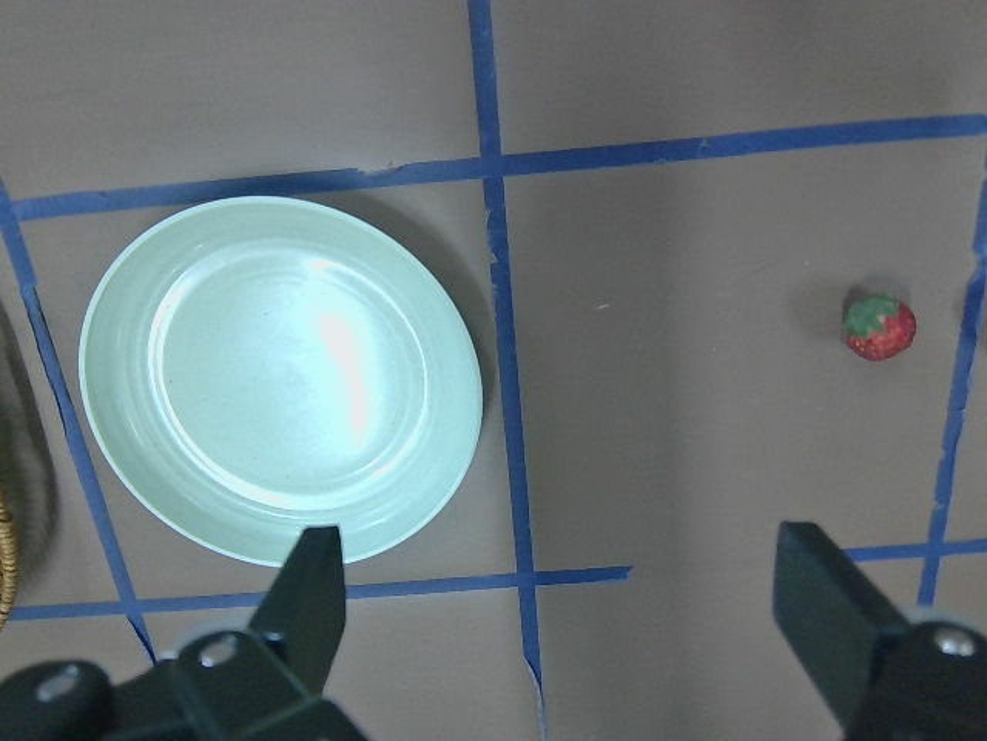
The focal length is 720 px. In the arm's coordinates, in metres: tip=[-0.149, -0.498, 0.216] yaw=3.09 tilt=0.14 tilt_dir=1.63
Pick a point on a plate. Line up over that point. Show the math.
Plate: pixel (276, 378)
Going straight down, the gripper lands at: (530, 301)
Gap right in the picture ≈ -0.131 m
Gap up in the picture ≈ -0.037 m
Picture right, in the arm's axes = (cos(yaw), sin(yaw)) = (cos(3.09), sin(3.09)) = (-0.999, 0.052)
Picture up, in the arm's axes = (-sin(yaw), cos(yaw)) = (-0.052, -0.999)
Move = gap right × picture right + gap up × picture up = -0.131 × (-0.999, 0.052) + (-0.037) × (-0.052, -0.999) = (0.133, 0.030) m
Target = tip + move = (-0.149, -0.498) + (0.133, 0.030) = (-0.016, -0.468) m
Length of the move = √(0.133² + 0.030²) = 0.136 m
Lined up already (within 0.02 m)? 0.136 ≥ 0.02, so no
